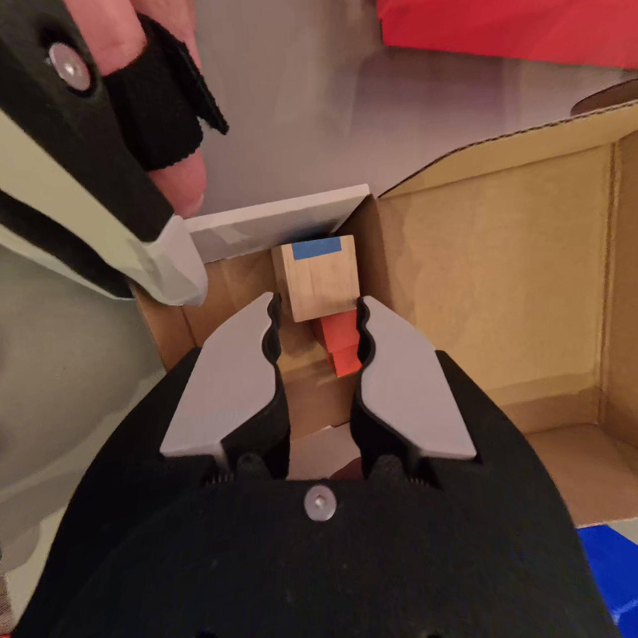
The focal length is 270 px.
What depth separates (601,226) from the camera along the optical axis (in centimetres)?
12.3

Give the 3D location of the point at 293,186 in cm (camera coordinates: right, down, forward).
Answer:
(-1.5, -8.0, 16.2)

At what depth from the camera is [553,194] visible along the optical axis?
0.119 metres

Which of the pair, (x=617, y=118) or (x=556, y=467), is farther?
(x=556, y=467)

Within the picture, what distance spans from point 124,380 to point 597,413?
266 millimetres

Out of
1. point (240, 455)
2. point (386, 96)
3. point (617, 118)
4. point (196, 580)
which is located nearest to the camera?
point (196, 580)

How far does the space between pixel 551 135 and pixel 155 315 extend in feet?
0.519

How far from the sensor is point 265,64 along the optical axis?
0.144 metres

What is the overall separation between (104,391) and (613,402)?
0.277 metres

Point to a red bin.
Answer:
[500,27]

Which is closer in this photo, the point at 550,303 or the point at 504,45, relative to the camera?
the point at 550,303

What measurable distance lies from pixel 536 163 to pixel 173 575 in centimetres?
17.2

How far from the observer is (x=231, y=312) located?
0.165 meters

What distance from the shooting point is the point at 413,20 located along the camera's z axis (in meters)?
0.141

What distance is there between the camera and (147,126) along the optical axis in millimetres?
66

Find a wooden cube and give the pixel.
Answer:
(319, 276)

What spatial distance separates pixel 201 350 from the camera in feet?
0.294

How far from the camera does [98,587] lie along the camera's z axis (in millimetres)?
40

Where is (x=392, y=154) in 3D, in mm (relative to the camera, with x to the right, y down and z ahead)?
(49, -108, 176)
